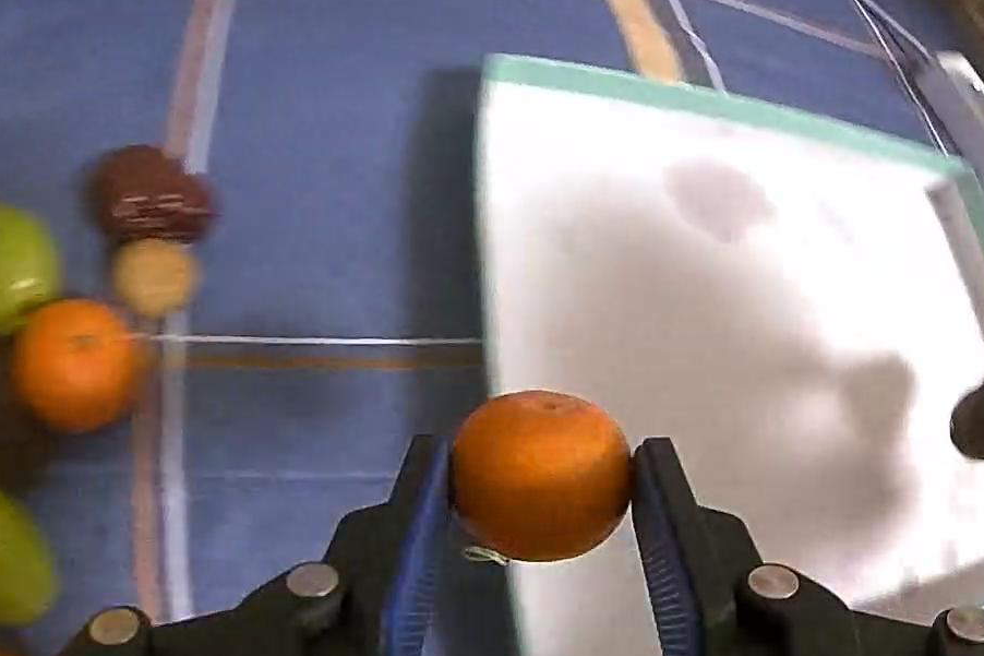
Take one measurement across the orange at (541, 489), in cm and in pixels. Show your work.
Actual size ≈ 3.0 cm
Opposite edges: (541, 391), (541, 561)
Size in pixels = 561 - 391 = 170 px
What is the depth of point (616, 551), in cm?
19.9
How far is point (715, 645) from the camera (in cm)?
6.6
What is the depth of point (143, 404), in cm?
17.7
